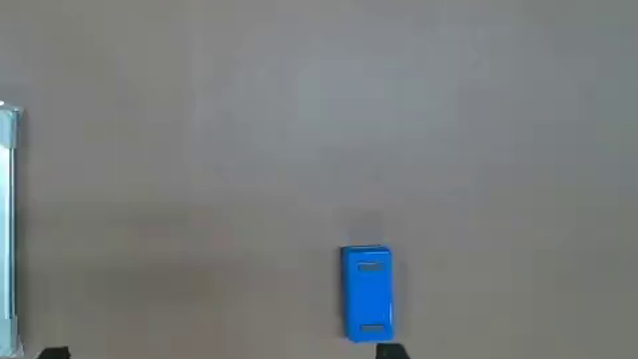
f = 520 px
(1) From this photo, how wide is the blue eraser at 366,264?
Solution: approx. 0.056 metres
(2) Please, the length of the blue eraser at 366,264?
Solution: approx. 0.112 metres
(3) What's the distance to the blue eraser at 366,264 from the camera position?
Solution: approx. 0.598 metres
